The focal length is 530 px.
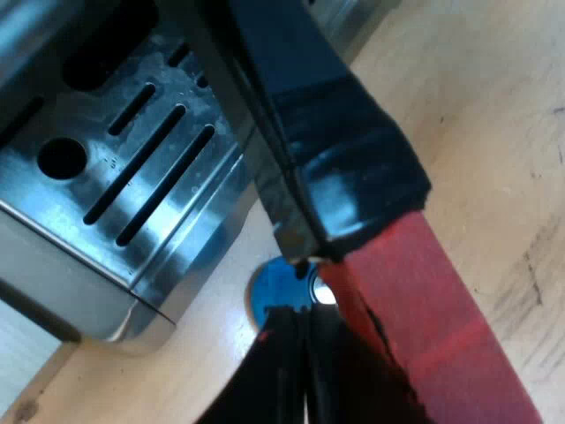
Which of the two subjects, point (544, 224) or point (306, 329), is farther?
point (544, 224)

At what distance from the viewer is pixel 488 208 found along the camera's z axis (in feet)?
1.085

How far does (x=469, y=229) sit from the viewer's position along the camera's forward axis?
32.4 cm

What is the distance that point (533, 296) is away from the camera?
32.4 cm

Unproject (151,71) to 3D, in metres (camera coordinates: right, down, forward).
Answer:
(-0.061, -0.068, 0.239)

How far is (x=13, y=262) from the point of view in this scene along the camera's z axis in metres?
0.210

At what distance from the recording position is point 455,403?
0.087m

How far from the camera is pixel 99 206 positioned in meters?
0.219

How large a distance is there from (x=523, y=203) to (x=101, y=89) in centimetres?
25.5

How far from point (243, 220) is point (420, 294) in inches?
7.07

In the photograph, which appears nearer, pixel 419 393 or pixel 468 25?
pixel 419 393

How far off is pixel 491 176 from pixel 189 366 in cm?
21.4

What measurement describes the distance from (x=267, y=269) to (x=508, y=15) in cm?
25.2

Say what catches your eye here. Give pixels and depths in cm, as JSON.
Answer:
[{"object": "blue tamper", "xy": [275, 291], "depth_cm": 26.8}]

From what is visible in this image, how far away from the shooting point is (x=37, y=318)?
0.214m

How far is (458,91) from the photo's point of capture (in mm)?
346

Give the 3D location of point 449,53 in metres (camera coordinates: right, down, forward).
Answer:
(0.105, -0.112, 0.352)

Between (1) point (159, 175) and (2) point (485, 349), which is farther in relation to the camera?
(1) point (159, 175)
